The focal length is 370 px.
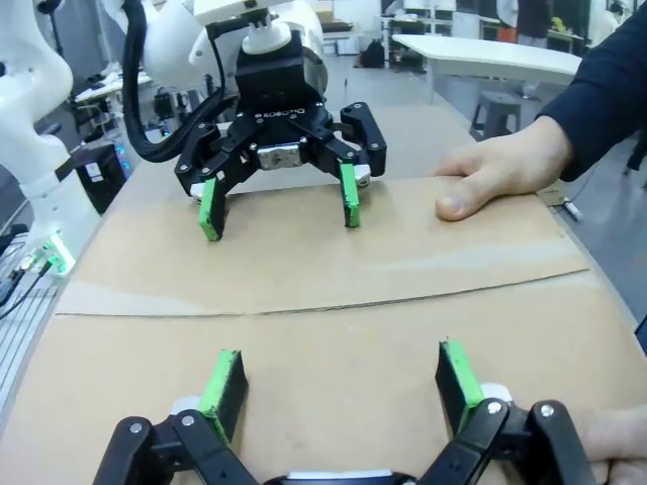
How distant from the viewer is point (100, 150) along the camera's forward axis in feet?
5.67

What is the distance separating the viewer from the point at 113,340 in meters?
0.17

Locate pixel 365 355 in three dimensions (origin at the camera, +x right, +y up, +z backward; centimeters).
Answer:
(1.9, -4.7, -16.1)

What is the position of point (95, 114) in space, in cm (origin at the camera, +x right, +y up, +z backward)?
(-189.5, 114.5, -246.8)

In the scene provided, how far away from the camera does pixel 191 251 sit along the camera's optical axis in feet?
0.74

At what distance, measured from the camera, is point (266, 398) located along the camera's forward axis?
147mm

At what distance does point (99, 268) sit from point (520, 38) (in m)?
4.76

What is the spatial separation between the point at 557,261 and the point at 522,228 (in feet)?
0.11

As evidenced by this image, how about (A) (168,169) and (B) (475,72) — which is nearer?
(A) (168,169)

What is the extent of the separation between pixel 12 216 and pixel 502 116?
3995 mm

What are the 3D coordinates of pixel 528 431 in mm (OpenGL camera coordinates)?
(59, -52, -85)

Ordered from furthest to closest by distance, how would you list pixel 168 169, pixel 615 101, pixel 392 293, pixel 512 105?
pixel 512 105, pixel 168 169, pixel 615 101, pixel 392 293

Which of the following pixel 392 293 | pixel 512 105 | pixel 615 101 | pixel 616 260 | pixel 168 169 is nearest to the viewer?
pixel 392 293

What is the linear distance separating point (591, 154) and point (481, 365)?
22.2 centimetres

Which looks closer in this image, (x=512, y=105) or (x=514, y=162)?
(x=514, y=162)

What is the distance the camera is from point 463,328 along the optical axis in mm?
166

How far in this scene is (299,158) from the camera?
261 mm

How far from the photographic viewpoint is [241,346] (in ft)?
0.56

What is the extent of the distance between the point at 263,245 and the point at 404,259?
87mm

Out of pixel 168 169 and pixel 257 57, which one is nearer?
pixel 257 57

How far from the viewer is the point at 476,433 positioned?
8.4 cm

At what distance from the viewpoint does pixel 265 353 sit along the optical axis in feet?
0.55

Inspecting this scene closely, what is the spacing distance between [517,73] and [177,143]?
4.680ft
